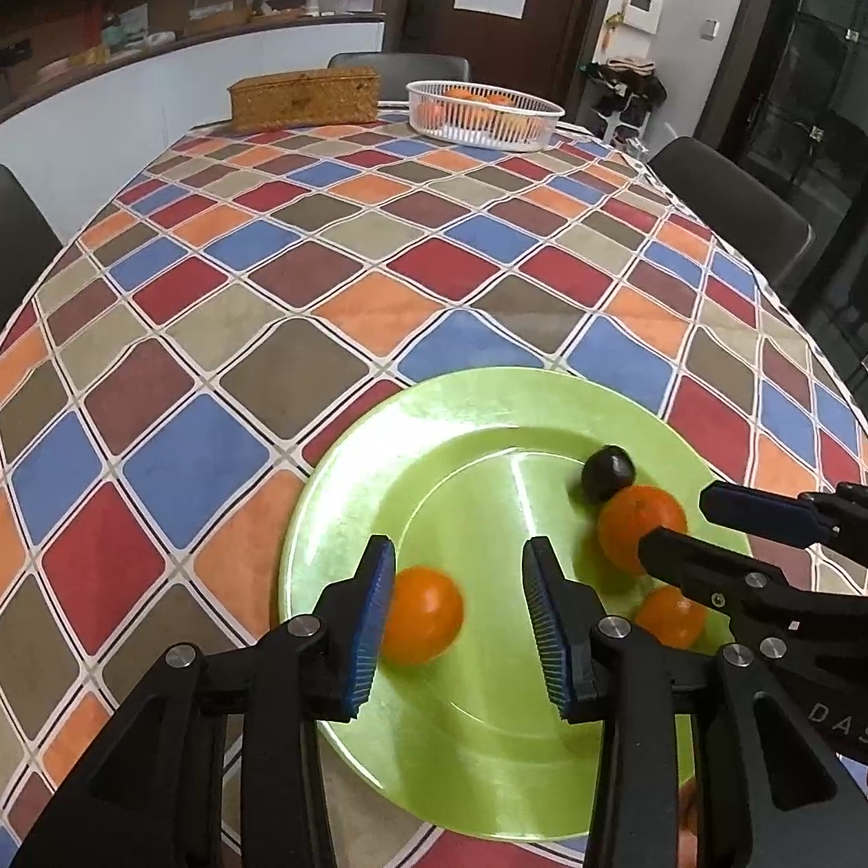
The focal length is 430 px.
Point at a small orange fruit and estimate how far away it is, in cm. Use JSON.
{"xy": [671, 617], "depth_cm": 14.5}
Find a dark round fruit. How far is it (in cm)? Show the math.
Location: (610, 471)
Edges: (582, 488), (630, 457)
Span in the image = √((630 - 582)² + (488 - 457)²) = 57 px
Real span ≈ 2.7 cm
Distance = focal length × real span / span in the image = 430 × 2.7 / 57 = 20.4 cm
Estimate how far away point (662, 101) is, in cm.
128.9
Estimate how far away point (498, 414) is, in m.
0.209
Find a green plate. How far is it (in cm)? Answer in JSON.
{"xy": [461, 467], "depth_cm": 19.8}
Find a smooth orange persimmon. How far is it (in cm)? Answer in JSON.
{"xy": [427, 604], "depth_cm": 13.8}
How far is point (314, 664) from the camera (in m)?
0.069
